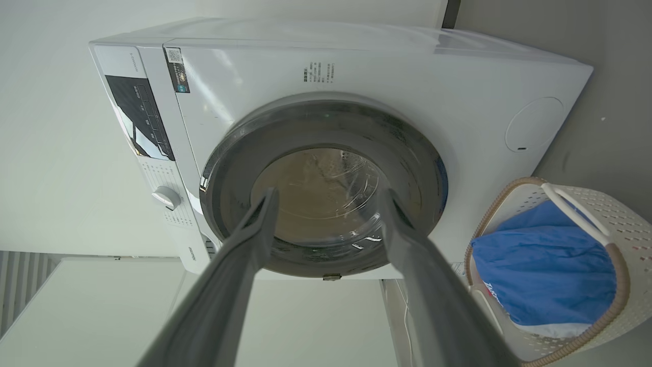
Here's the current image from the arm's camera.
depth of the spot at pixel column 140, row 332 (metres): 1.062
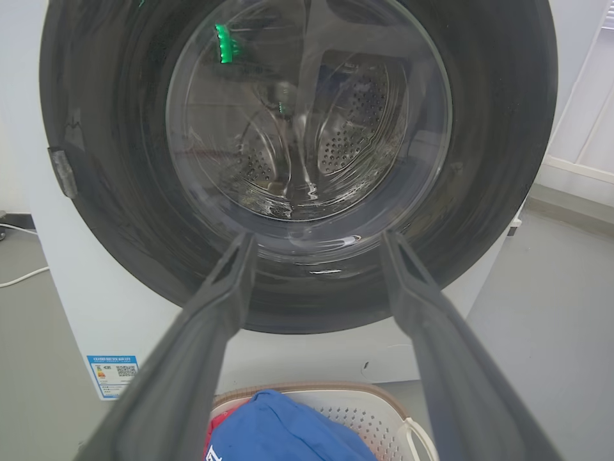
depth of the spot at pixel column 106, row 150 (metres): 0.299
